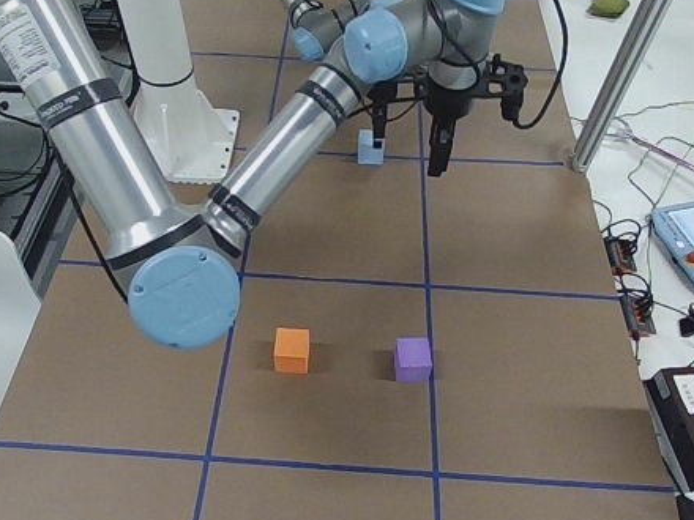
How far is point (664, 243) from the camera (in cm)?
141.2
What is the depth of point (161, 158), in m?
1.43
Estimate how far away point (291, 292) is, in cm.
121.9
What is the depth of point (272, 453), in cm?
102.2
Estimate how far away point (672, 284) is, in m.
1.36
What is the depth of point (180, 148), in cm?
141.7
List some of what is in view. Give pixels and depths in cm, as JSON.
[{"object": "reacher grabber stick", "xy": [620, 128], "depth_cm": 168.0}, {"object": "green cloth pouch", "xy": [604, 3], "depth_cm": 201.8}]
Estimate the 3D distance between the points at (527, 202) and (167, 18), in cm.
88.5
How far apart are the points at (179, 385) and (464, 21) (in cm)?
77.7
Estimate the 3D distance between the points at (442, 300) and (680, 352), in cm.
53.7
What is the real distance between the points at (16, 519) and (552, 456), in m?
0.91
